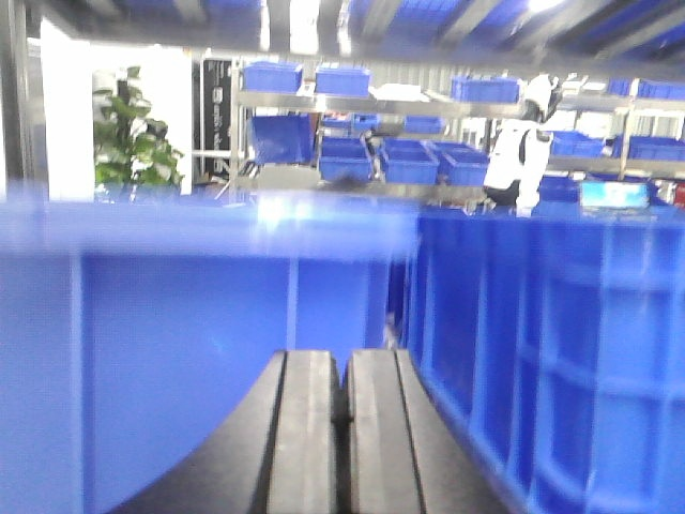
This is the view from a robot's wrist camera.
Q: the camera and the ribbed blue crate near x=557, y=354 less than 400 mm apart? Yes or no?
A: Yes.
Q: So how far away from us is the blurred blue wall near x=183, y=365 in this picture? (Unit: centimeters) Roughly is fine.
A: About 24 cm.
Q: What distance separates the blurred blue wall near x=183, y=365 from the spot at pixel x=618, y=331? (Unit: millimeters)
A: About 193 mm.
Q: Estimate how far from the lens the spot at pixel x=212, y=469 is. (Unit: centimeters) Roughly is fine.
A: About 7 cm.
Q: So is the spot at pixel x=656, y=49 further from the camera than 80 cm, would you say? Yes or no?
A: Yes.
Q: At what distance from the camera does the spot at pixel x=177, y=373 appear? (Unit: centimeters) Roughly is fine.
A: About 24 cm.
